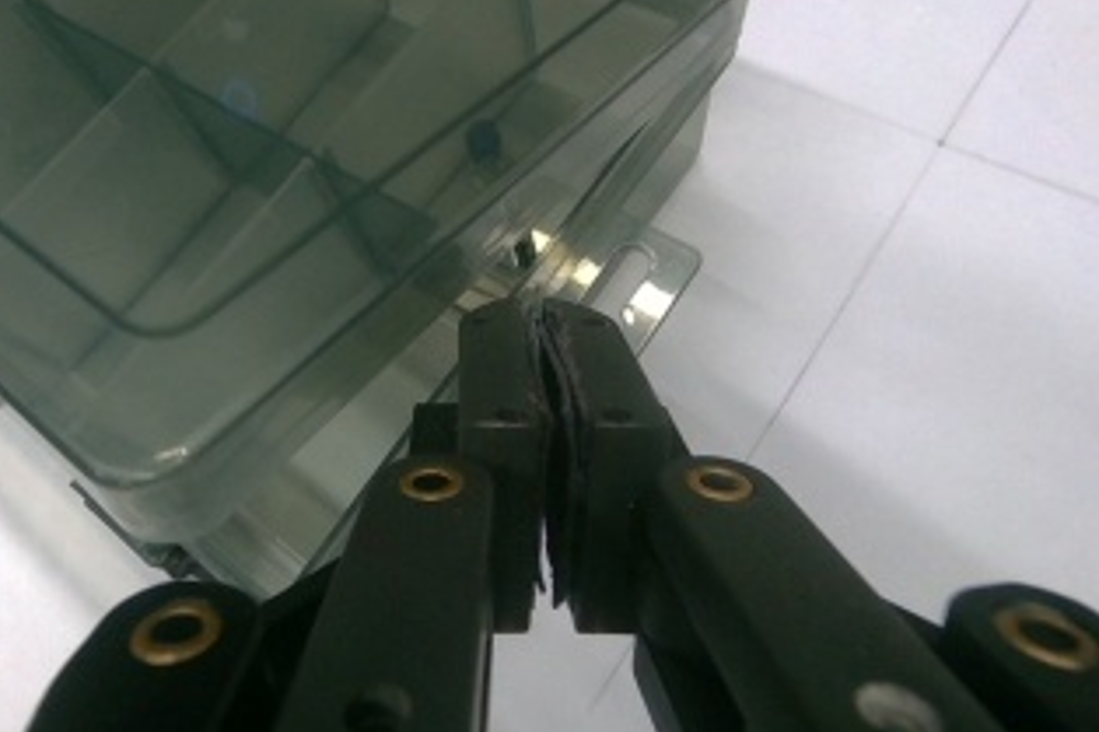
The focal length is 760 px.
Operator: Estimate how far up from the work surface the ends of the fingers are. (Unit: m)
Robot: 0.042
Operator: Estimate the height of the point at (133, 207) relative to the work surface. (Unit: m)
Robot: 0.021
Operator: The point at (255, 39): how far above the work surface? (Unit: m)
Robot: 0.027
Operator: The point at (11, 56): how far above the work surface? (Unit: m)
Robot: 0.035
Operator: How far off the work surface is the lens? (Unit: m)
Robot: 0.148
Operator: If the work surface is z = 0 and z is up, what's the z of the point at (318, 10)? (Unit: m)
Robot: 0.019
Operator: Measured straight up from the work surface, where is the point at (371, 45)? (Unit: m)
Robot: 0.000
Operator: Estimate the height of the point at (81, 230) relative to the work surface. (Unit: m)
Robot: 0.026
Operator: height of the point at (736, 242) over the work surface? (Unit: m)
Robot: 0.000
